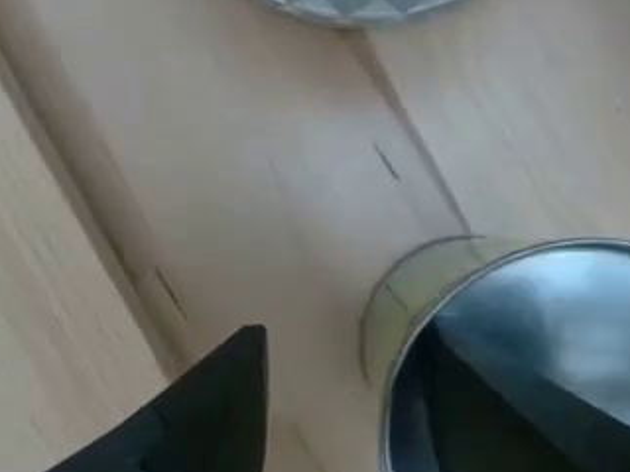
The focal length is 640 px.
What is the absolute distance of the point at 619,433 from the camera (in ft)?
0.23

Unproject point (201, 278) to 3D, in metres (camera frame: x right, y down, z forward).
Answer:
(-0.035, 0.013, 0.195)

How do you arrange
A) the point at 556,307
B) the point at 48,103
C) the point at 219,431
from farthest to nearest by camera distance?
the point at 48,103, the point at 556,307, the point at 219,431

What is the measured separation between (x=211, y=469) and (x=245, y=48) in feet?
0.50

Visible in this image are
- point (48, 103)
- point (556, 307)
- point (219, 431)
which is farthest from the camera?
point (48, 103)

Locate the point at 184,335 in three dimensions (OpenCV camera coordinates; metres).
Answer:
(-0.040, 0.030, 0.195)

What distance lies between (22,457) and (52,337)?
3.2cm

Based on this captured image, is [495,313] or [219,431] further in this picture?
[495,313]

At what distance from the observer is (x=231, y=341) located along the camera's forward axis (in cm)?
9.8

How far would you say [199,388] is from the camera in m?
0.08

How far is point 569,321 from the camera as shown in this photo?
10.0cm

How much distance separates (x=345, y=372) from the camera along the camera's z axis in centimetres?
19.7

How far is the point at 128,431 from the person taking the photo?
68 mm

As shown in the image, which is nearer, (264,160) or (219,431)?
(219,431)

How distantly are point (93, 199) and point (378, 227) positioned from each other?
0.09 metres

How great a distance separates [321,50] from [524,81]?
61mm

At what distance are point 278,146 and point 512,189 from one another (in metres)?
0.07

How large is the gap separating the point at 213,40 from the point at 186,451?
0.15 meters

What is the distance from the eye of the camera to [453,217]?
19.6 cm

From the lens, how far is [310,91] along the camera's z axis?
0.19 metres

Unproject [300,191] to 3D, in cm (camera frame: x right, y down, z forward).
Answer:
(-0.5, -1.3, 19.5)

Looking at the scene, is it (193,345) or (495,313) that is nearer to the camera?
(495,313)

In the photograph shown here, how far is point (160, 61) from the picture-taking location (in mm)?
193
